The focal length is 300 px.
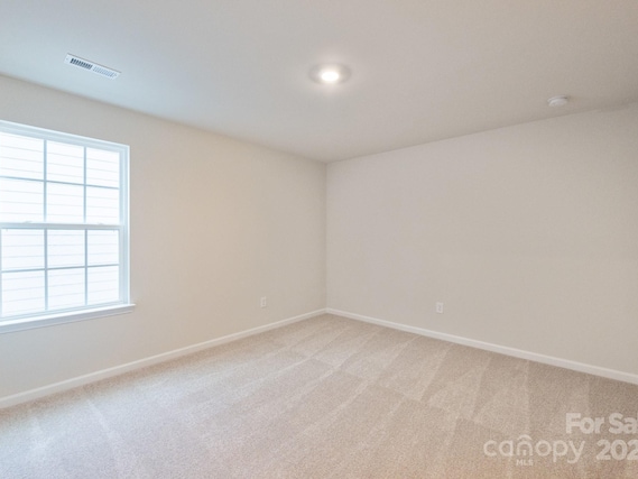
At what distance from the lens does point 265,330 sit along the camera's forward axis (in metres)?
3.89

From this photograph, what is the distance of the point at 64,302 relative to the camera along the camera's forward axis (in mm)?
2504

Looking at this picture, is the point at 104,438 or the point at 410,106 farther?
the point at 410,106

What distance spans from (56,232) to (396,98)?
2.96 metres

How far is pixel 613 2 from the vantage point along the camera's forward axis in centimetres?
141

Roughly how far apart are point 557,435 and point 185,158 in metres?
3.76

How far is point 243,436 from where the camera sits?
1.88 metres

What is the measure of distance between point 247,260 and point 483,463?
115 inches

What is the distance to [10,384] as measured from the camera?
2.23 m

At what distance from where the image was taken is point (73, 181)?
2545mm

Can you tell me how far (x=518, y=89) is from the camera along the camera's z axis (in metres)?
2.25

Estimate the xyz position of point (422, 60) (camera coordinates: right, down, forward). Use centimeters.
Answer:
(66, -114, 190)

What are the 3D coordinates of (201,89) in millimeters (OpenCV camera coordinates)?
(-903, -1157, 2325)

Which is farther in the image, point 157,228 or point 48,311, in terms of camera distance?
point 157,228

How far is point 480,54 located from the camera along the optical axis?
1835 mm

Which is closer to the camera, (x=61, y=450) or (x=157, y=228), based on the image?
(x=61, y=450)

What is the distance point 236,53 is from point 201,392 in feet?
8.10

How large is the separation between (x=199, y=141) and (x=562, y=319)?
402cm

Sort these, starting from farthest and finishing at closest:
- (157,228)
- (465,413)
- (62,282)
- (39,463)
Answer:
(157,228) → (62,282) → (465,413) → (39,463)

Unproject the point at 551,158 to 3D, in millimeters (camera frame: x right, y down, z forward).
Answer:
(2203, -766, 2819)

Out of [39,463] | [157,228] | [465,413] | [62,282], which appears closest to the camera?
[39,463]

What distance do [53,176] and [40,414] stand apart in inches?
69.4

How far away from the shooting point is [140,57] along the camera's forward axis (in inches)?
75.4
